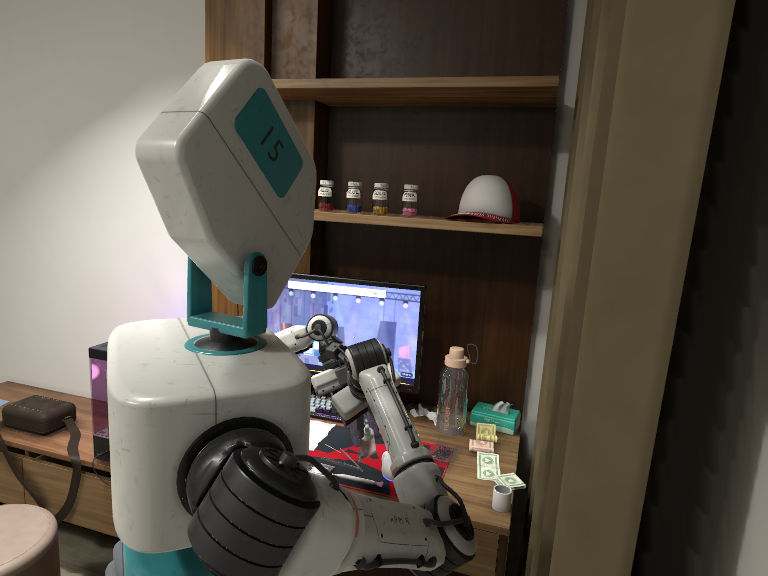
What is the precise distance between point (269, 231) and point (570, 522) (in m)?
0.469

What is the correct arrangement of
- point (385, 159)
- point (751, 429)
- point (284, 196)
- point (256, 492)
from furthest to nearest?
point (385, 159)
point (284, 196)
point (751, 429)
point (256, 492)

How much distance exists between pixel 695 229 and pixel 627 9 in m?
0.419

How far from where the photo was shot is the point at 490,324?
1.639m

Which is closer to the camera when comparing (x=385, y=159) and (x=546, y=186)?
(x=546, y=186)

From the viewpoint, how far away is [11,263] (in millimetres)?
2257

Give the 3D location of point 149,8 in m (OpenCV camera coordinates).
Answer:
(-0.851, -1.015, 1.860)

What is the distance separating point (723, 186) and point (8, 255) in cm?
263.2

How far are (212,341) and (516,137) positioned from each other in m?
1.193

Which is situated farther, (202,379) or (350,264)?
(350,264)

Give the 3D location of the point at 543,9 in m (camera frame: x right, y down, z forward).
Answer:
(0.453, -0.792, 1.456)

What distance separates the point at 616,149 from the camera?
1.421 feet

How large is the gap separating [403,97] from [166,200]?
1.054 m

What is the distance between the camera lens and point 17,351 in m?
2.329

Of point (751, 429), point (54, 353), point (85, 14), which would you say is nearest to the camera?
point (751, 429)

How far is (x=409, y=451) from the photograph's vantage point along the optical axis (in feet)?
2.406

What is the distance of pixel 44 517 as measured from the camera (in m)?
1.554

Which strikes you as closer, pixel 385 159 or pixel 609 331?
pixel 609 331

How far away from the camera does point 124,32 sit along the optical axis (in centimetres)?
190.7

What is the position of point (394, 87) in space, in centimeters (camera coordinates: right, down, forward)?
(2.8, -52.6, 134.3)

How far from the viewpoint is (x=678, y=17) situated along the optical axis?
396 millimetres

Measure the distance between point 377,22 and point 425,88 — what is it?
1.412 feet

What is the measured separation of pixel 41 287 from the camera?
2.225m
